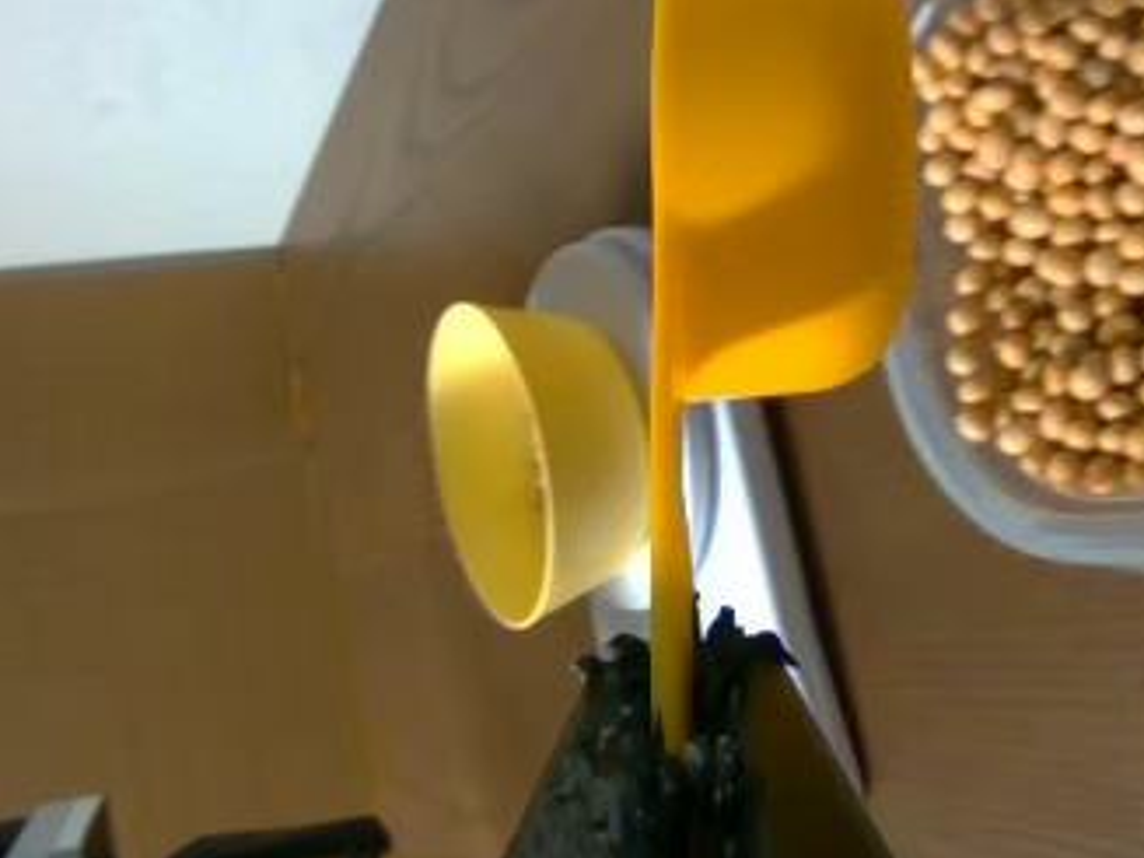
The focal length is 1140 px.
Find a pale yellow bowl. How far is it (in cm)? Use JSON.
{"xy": [530, 390], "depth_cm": 36.6}
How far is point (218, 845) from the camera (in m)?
0.46
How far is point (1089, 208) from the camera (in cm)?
19.8
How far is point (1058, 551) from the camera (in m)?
0.19
